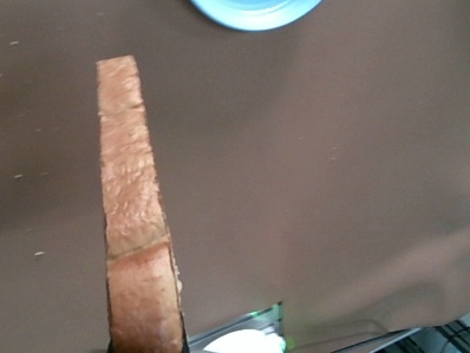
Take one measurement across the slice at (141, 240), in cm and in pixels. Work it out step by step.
Real size ≈ 1.8 cm
Endpoints: (105, 244), (171, 238)
Size in the image = √((171 − 105)² + (244 − 238)²) = 66 px
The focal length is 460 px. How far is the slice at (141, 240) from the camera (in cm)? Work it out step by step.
Distance from the camera = focal length × real size / size in the image = 460 × 1.8 / 66 = 12.5 cm
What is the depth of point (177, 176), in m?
0.53
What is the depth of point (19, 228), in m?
0.49
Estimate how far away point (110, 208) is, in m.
0.13
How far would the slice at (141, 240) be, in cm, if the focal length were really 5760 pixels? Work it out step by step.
Distance from the camera = focal length × real size / size in the image = 5760 × 1.8 / 66 = 157.1 cm
